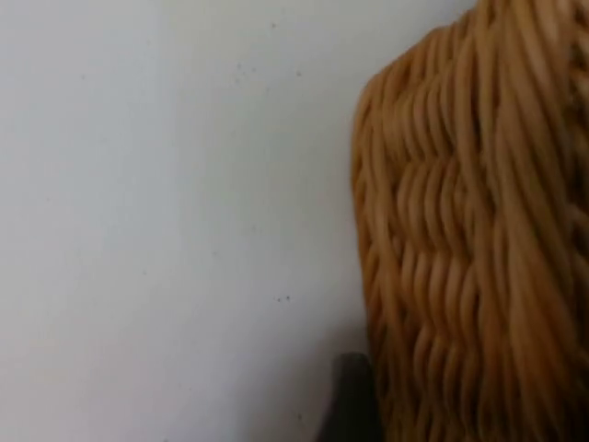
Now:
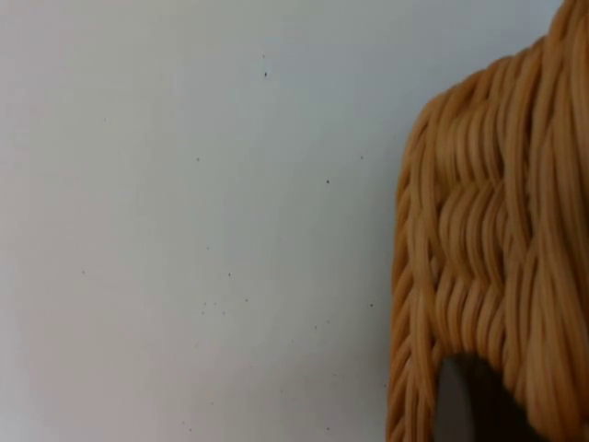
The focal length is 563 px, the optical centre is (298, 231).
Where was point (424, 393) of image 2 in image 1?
moved
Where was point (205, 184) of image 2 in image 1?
out of view
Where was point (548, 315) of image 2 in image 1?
moved
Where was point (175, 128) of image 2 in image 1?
out of view
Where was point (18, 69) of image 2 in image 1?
out of view
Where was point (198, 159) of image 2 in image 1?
out of view
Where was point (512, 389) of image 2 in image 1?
on the gripper
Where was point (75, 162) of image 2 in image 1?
out of view
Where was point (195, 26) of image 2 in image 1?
out of view
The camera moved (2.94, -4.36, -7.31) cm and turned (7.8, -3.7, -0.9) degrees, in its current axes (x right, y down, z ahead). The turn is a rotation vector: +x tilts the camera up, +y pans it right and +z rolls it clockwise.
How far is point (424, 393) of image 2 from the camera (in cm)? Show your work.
In image 1: it moved, so can't triangulate
Depth by eye ≈ 12.0 cm
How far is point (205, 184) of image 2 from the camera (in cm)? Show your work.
In image 1: out of view, so can't triangulate
Depth by eye ≈ 19.8 cm
